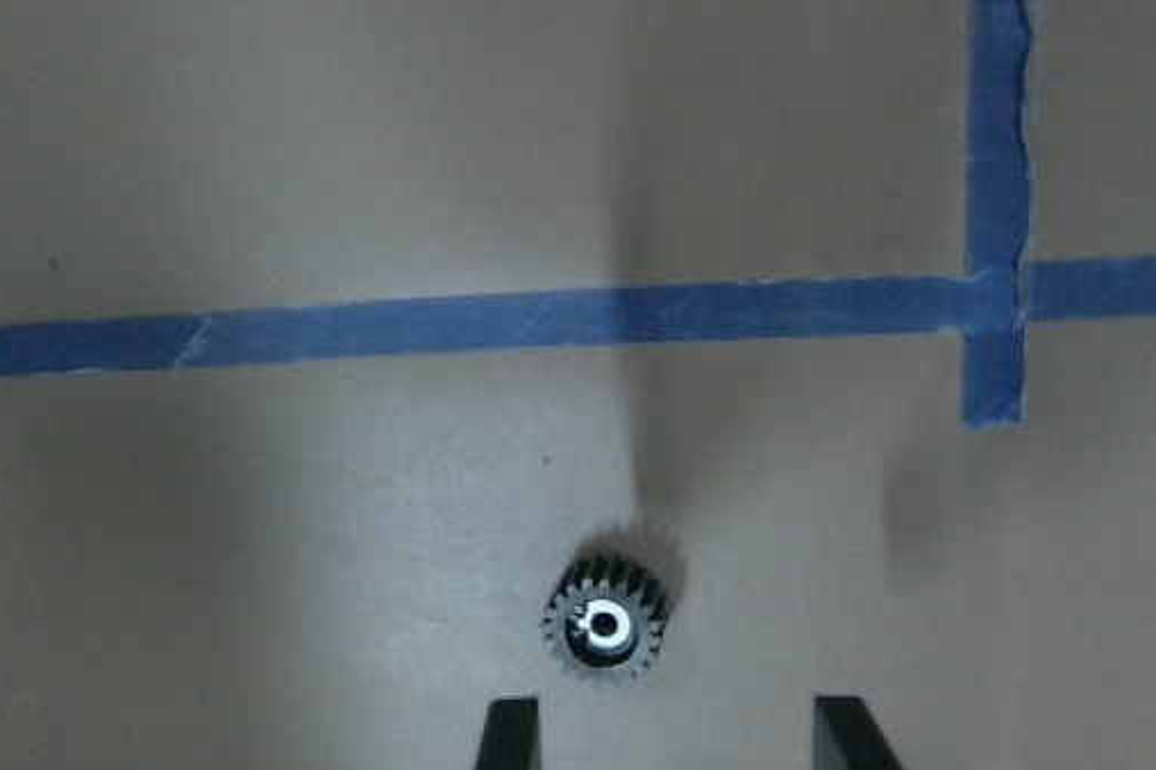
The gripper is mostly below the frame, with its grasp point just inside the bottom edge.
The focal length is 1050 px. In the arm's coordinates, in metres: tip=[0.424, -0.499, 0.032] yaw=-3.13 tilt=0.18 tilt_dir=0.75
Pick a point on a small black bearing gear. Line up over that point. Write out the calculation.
Small black bearing gear: at (605, 616)
Spot straight below the gripper: (689, 655)
Error right in the image: about -0.015 m
Error up in the image: about 0.009 m
Image right, in the arm's axes = (cos(yaw), sin(yaw)) = (cos(-3.13), sin(-3.13)) = (-1.000, -0.012)
Image up, in the arm's axes = (-sin(yaw), cos(yaw)) = (0.012, -1.000)
Move = error right * image right + error up * image up = -0.015 * (-1.000, -0.012) + 0.009 * (0.012, -1.000) = (0.015, -0.009) m
New position = tip + move = (0.424, -0.499) + (0.015, -0.009) = (0.439, -0.508) m
Length of the move = sqrt(0.015^2 + (-0.009)^2) = 0.017 m
Already lined up (within 0.02 m)? 0.017 < 0.02, so yes
